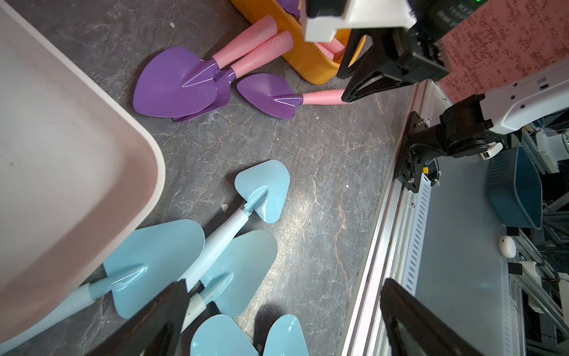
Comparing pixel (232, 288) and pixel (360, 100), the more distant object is pixel (360, 100).
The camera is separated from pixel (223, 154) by 0.265 m.
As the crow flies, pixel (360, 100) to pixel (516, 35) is 0.433 m.
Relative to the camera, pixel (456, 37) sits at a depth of 0.532 m.
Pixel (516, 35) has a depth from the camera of 0.481 m.
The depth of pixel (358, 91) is 0.255 m.
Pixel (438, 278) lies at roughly 0.412 m from the camera.
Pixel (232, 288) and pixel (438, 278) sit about 0.429 m from each other.
